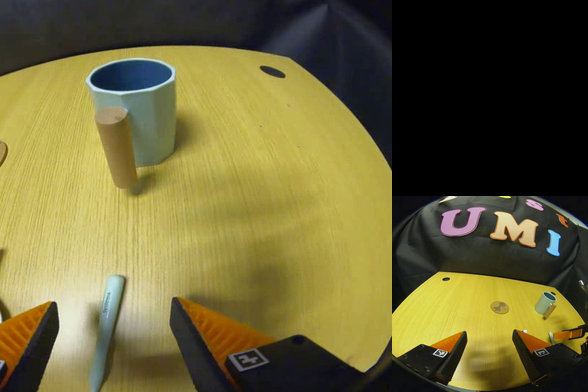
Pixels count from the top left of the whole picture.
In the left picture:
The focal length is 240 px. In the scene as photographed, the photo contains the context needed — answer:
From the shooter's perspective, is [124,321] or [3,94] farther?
[3,94]

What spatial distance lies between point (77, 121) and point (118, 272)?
0.745 ft

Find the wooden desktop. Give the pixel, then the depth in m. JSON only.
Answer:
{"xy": [268, 232], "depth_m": 0.204}

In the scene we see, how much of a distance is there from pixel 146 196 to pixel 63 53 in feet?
1.725

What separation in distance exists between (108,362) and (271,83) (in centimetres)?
49.4

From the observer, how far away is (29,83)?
0.333 m

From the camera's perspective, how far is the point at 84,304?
14.8cm

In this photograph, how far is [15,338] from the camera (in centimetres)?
6.5

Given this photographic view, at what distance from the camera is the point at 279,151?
26.4cm

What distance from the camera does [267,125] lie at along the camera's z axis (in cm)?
28.8

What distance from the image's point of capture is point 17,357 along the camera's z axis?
52mm

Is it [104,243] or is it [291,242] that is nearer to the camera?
[104,243]

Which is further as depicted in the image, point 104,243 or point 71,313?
point 104,243

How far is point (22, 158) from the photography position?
0.218m

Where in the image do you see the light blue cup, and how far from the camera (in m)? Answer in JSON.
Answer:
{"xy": [138, 112], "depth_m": 0.164}

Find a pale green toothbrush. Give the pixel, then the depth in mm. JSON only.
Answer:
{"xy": [102, 347], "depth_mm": 125}

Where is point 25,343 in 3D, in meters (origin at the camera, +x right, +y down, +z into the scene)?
(-0.070, 0.079, 0.065)

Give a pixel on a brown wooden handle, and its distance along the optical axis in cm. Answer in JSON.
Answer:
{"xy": [115, 146], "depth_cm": 14.5}

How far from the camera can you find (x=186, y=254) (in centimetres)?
18.4

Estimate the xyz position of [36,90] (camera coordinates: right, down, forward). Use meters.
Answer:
(-0.268, -0.235, 0.312)

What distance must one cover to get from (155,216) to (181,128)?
12.8 centimetres
